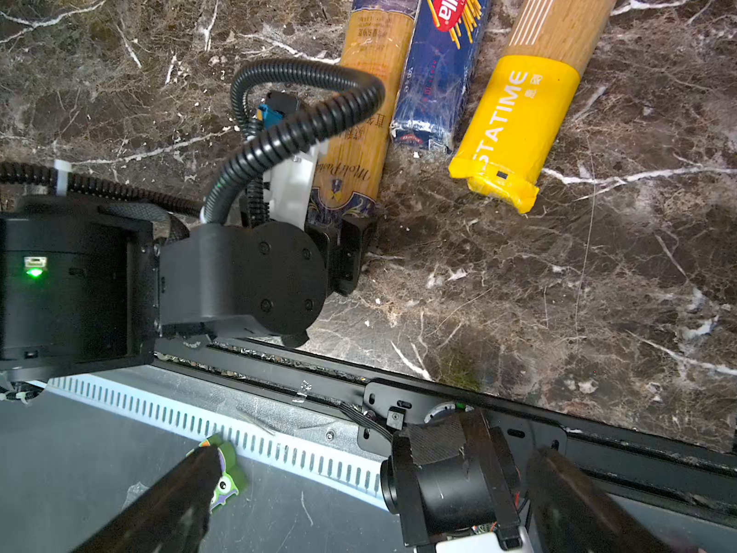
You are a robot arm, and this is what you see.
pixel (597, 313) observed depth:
29.7 cm
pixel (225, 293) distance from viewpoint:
14.0 cm
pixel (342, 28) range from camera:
38.6 cm
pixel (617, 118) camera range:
30.7 cm
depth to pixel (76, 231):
15.4 cm
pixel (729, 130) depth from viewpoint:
28.5 cm
